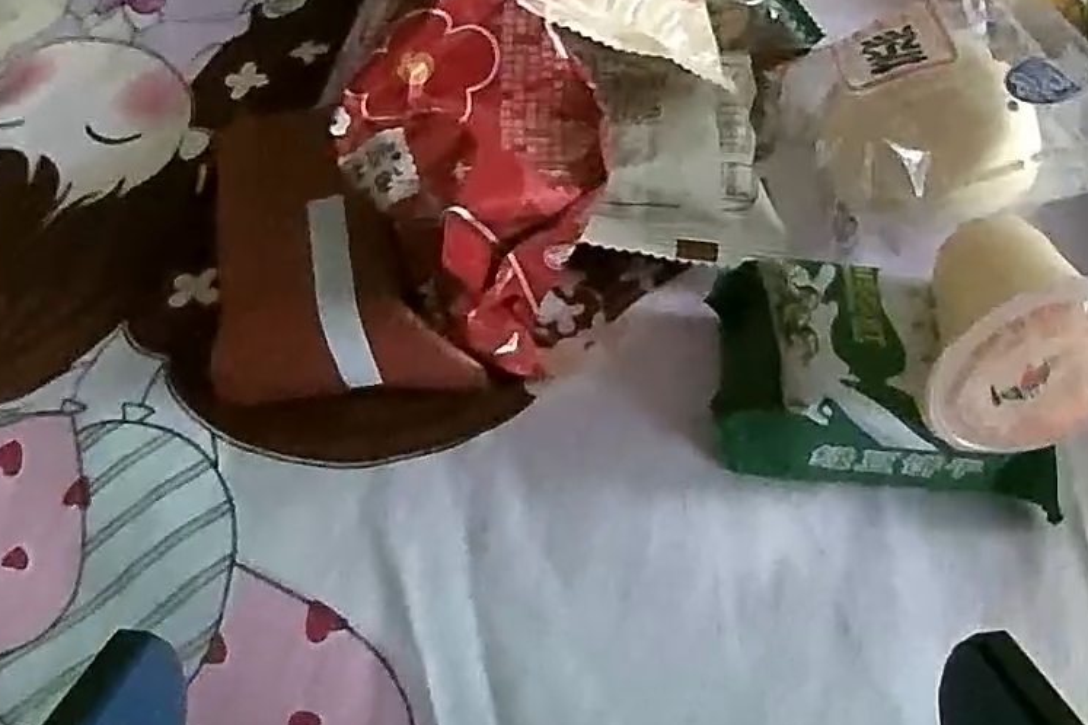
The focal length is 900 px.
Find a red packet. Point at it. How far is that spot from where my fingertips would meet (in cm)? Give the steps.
Where the fingertips would meet: at (555, 616), depth ≈ 13.1 cm
Red packet: at (468, 121), depth ≈ 15.8 cm
Forward = object depth - fingertip depth = 15.8 - 13.1 = 2.7 cm
Right of the fingertips ≈ -1.6 cm
Down from the fingertips ≈ -8.3 cm
Distance = √(forward² + right² + down²) = √(2.7² + (-1.6)² + (-8.3)²) = 8.9 cm
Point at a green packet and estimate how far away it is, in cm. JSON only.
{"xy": [832, 351], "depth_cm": 17.2}
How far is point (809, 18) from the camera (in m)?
0.24
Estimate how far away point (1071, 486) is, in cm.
18.1
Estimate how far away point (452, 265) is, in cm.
14.7
